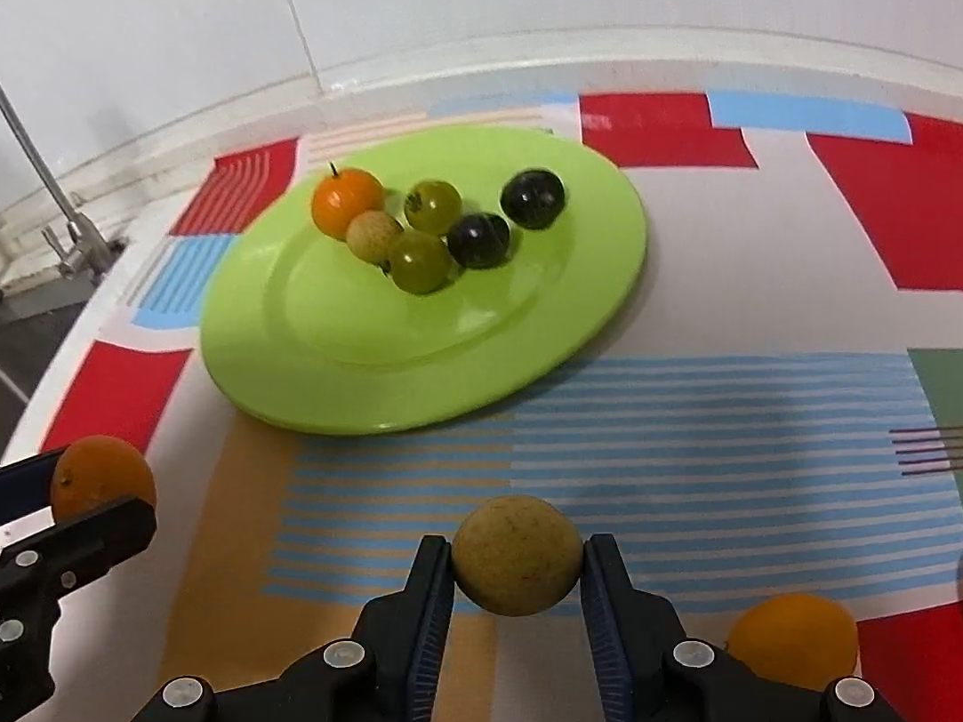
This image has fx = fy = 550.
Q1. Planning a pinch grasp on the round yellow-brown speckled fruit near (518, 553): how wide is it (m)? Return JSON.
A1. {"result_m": 0.026}

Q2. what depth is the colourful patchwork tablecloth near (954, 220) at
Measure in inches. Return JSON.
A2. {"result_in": 9.2}

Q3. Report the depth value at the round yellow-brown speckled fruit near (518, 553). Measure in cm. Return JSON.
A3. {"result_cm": 10.2}

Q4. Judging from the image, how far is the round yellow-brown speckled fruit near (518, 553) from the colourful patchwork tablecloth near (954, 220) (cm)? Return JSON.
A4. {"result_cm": 32.1}

